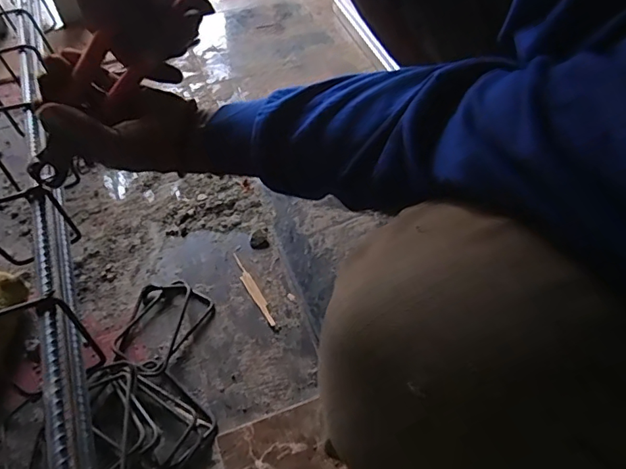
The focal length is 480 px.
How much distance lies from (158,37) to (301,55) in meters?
0.657

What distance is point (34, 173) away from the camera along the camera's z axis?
407mm

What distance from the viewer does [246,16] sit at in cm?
116.8

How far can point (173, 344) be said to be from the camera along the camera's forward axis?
57.2 cm

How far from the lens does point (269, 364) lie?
0.557m

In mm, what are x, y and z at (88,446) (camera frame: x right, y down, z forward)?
(-170, 160, 364)

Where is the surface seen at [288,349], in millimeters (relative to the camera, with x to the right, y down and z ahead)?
(-29, 136, 568)

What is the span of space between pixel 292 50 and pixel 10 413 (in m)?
0.839

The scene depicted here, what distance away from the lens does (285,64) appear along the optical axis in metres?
1.008

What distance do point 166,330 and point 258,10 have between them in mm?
915

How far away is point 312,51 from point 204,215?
51.6 cm

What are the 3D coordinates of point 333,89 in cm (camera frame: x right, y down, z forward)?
(1.4, -10.5, 34.8)

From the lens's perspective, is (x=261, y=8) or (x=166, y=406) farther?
(x=261, y=8)

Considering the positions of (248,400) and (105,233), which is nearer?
(248,400)

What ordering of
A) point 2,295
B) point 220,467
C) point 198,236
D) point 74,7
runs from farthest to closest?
1. point 74,7
2. point 198,236
3. point 2,295
4. point 220,467

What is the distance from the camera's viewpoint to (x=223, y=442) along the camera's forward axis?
1.645 feet

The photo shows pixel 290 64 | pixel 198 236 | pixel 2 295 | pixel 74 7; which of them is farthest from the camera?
pixel 74 7

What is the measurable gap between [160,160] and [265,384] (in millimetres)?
276

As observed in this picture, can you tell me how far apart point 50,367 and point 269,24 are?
1011mm

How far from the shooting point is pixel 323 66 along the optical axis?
1010mm

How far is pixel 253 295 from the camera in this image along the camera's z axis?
620mm

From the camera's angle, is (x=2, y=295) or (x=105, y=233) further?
(x=105, y=233)

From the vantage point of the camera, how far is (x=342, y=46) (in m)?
1.057
